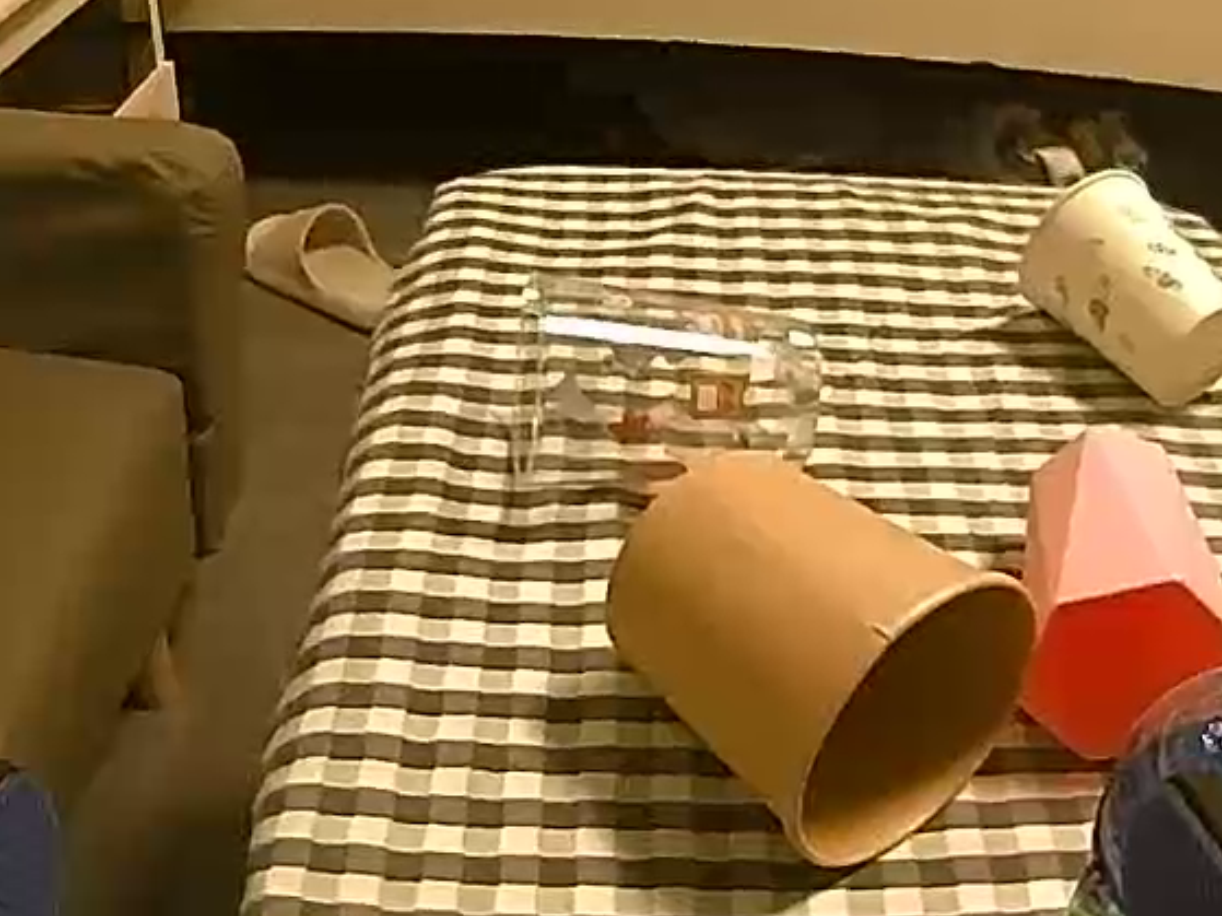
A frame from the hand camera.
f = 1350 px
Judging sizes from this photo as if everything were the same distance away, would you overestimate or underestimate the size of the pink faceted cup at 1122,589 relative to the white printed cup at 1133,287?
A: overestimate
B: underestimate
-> A: overestimate
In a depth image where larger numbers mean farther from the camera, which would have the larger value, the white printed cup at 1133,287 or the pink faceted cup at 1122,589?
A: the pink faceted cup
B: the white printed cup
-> B: the white printed cup
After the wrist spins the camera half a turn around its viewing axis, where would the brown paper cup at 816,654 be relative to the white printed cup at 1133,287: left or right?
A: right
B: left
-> A: right
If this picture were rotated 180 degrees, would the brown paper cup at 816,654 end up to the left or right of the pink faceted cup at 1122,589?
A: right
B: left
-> A: right
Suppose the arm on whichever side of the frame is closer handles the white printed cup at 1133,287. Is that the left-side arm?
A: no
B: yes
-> A: no
